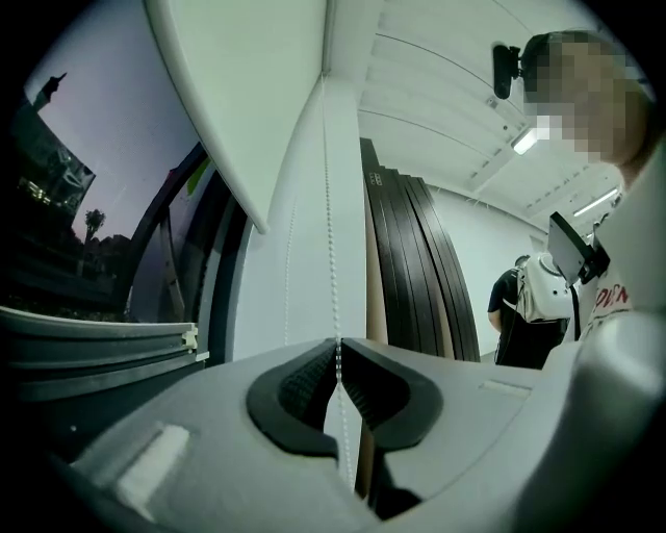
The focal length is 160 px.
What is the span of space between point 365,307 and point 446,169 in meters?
2.388

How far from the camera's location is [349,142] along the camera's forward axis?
414 millimetres

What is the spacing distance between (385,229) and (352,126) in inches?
16.05

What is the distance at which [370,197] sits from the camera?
41.6 centimetres

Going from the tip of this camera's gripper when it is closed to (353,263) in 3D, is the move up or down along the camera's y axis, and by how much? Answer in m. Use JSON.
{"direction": "up", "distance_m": 0.055}

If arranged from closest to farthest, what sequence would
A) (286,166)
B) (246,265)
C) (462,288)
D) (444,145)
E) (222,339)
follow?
(222,339)
(246,265)
(286,166)
(462,288)
(444,145)

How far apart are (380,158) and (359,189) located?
1.791 meters

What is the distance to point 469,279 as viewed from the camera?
1.502 m

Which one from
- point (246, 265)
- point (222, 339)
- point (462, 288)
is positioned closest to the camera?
point (222, 339)

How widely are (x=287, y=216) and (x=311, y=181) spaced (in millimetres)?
111

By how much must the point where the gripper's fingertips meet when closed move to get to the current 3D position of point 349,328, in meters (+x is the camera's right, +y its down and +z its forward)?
(0.017, 0.060, 0.157)

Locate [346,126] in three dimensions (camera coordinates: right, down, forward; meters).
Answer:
(0.039, -0.482, 0.443)

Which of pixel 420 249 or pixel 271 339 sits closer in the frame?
pixel 271 339

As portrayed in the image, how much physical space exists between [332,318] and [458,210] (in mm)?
2467

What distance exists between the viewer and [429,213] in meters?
0.567

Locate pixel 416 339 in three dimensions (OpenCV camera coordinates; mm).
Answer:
(246, 226, 414)

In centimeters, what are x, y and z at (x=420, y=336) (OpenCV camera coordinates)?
(26.2, 22.0, 41.8)

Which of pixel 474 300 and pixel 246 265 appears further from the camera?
pixel 474 300

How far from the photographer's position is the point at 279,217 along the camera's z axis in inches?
12.49

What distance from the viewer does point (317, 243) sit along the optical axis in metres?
0.307

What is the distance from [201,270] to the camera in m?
0.203

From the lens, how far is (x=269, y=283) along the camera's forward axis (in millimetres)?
277

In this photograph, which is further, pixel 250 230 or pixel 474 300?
pixel 474 300

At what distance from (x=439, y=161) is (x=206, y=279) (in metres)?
2.429

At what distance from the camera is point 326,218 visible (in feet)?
1.065

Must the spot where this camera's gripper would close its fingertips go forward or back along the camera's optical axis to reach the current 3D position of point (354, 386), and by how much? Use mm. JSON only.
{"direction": "back", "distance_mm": 23}

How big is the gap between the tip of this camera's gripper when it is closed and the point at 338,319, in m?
0.165
